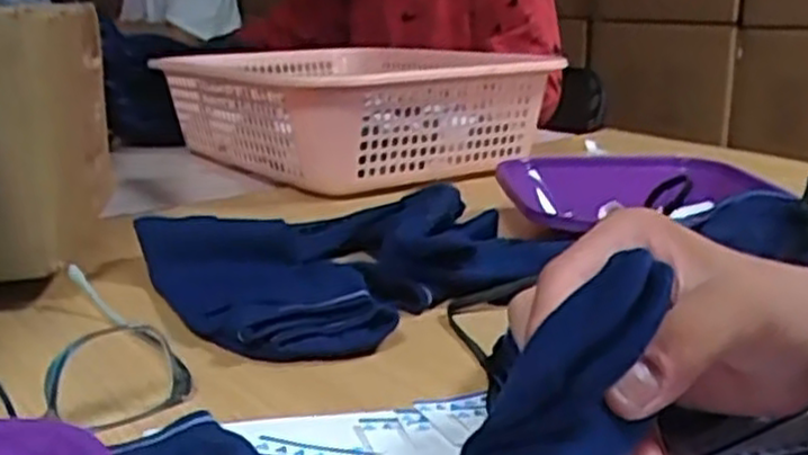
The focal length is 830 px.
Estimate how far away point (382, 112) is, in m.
0.777
